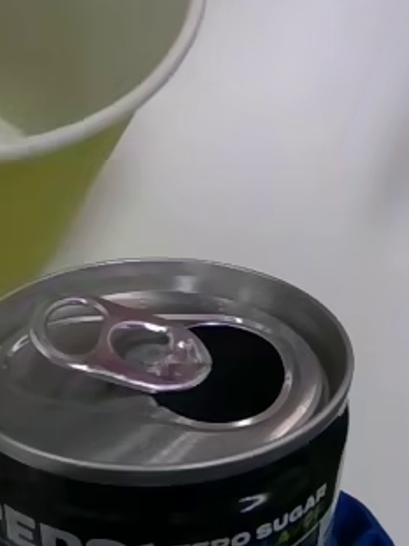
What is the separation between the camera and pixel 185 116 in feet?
1.712

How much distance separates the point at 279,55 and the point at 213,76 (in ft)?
0.223

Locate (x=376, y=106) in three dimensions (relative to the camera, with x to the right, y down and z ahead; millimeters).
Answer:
(144, -140, 588)

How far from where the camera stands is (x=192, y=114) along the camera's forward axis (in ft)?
1.720

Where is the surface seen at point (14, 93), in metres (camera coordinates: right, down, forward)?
(-0.124, -0.117, 0.444)

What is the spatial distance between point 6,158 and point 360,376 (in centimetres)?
34.1

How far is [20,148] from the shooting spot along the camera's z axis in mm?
211

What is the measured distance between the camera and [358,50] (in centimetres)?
60.7

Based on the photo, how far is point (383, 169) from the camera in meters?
0.564

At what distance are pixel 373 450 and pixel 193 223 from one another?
0.196 meters

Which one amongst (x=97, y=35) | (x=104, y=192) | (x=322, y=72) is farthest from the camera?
(x=322, y=72)

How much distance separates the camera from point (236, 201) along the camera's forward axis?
50.7 cm

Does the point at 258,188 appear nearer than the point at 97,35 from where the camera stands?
No

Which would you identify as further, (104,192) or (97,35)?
(104,192)

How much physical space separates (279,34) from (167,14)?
0.327m

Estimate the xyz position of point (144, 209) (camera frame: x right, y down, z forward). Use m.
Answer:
(-0.042, -0.044, 0.481)

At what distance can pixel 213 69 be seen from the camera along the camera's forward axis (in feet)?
1.797

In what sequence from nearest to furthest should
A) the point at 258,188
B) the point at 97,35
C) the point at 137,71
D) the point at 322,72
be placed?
the point at 137,71 → the point at 97,35 → the point at 258,188 → the point at 322,72

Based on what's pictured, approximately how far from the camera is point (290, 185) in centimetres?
52.8

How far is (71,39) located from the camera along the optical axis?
1.234 ft

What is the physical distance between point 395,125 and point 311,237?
14.5cm

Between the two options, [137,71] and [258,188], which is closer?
[137,71]

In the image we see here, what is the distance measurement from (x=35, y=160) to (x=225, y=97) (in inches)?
13.47
